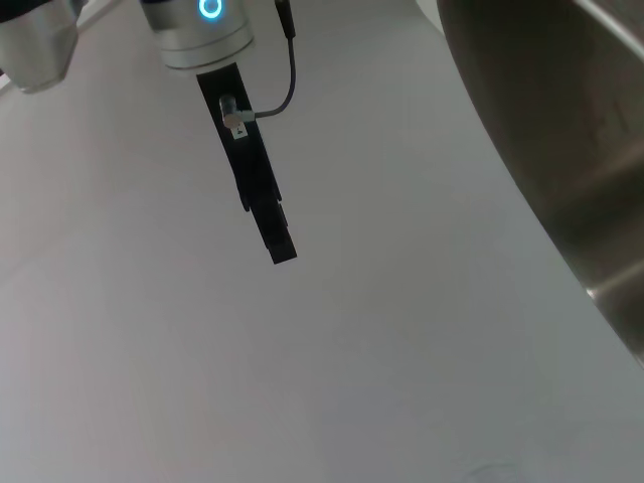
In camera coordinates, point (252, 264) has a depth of 54.5 centimetres.
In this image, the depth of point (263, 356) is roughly 51.7 centimetres.
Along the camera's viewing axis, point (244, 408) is 50.8 centimetres out.
